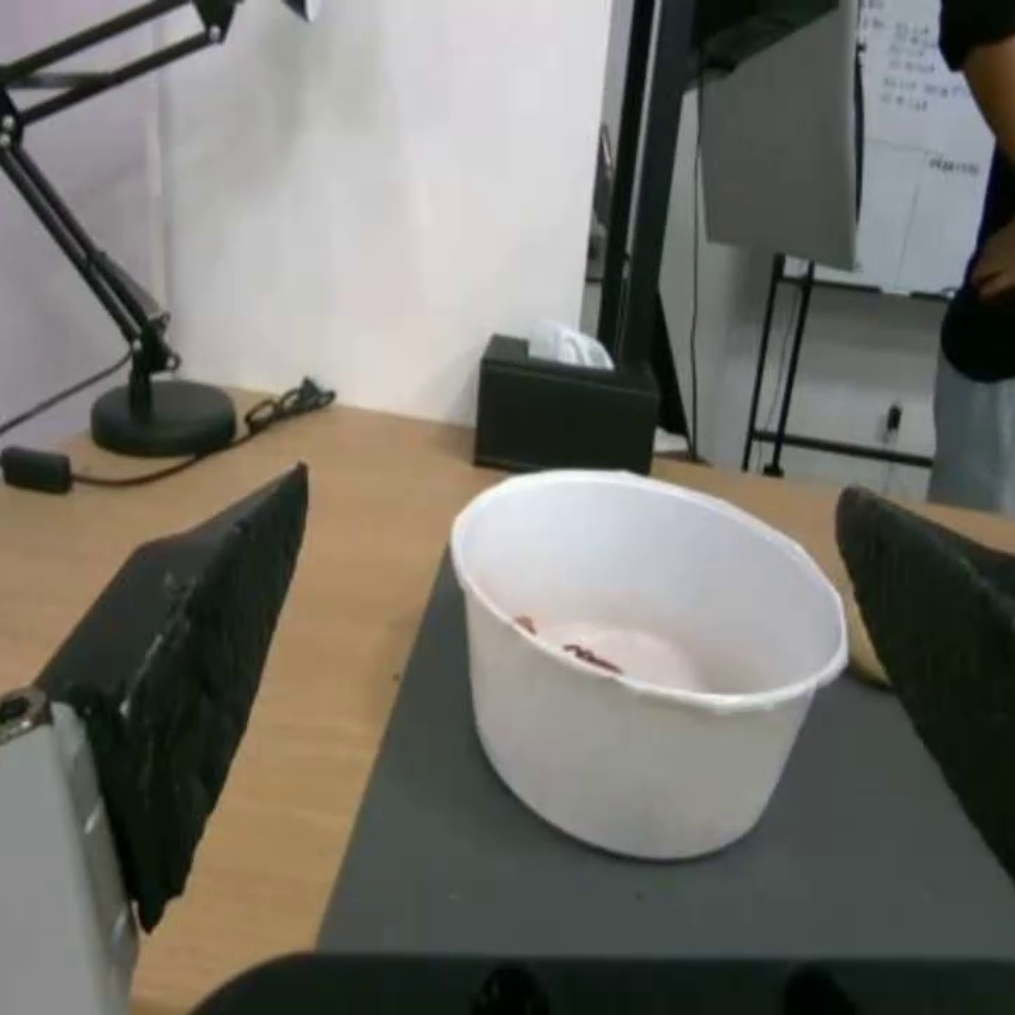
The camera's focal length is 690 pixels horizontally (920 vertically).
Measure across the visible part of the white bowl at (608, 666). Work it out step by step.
True size ~ 21.2 cm
Edges: (530, 805), (705, 496)
Size in the image = sqrt((705 - 530)**2 + (805 - 496)**2) = 355 px
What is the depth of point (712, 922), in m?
0.324
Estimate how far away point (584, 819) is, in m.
0.342
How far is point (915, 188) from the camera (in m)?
2.526
